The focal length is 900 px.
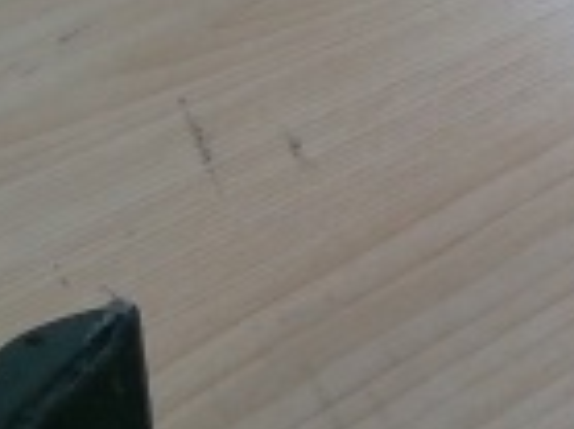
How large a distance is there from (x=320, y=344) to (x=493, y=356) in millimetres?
36

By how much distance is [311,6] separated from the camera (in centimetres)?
26.0

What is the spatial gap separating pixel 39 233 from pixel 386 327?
3.80 inches

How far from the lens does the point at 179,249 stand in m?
0.212

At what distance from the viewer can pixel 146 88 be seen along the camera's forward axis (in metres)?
0.258

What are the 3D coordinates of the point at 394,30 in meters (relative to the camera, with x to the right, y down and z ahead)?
(0.029, -0.049, 0.241)

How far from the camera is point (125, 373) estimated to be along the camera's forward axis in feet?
0.291

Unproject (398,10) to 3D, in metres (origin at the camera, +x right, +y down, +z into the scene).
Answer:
(0.031, -0.055, 0.246)

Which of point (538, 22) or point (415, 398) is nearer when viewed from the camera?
point (415, 398)

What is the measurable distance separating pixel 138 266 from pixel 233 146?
3.9 cm

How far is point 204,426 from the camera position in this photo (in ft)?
0.585

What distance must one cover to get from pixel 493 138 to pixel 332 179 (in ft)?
0.127

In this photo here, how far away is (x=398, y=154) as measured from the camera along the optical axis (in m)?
0.210

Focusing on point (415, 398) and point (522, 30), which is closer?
point (415, 398)

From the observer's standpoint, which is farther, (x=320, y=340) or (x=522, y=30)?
(x=522, y=30)

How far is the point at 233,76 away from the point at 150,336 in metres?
0.082

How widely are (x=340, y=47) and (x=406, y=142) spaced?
0.145ft

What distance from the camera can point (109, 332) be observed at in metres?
0.088

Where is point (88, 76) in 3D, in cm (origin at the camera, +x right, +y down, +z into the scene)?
(-5.4, -3.8, 27.0)

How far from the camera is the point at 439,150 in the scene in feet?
0.680

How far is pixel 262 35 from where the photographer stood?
25.8 cm
